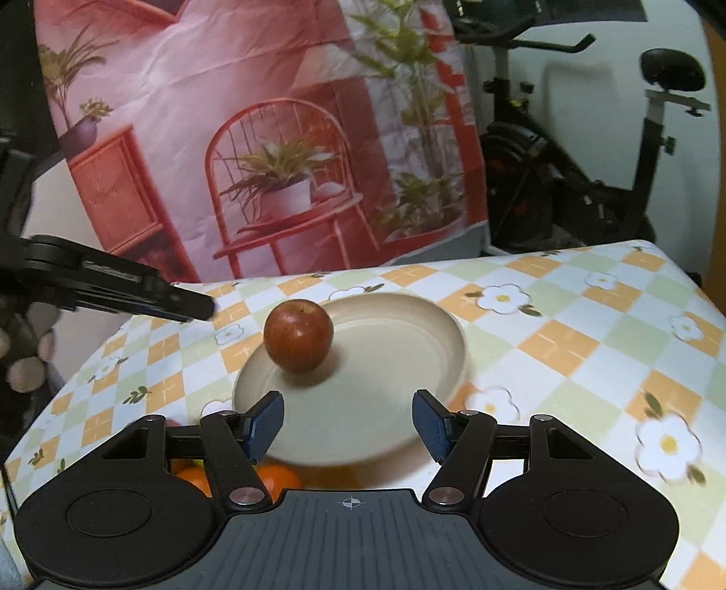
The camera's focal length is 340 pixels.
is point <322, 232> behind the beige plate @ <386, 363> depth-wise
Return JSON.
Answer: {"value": true}
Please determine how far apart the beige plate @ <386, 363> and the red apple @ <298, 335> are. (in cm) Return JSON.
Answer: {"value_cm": 7.7}
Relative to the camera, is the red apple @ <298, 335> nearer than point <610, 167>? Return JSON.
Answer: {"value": true}
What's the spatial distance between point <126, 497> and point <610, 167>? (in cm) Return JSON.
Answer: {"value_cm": 141.7}
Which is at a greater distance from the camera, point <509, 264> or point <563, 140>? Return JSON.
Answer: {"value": "point <563, 140>"}
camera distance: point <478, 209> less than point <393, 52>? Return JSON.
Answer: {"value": false}
